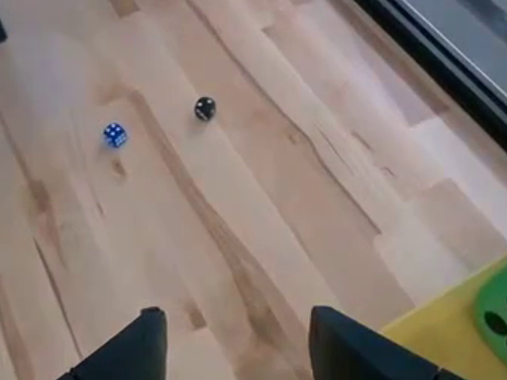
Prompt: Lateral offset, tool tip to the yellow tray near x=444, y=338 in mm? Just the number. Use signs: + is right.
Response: +149

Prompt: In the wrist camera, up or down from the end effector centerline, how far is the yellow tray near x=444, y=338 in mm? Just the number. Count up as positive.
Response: -109

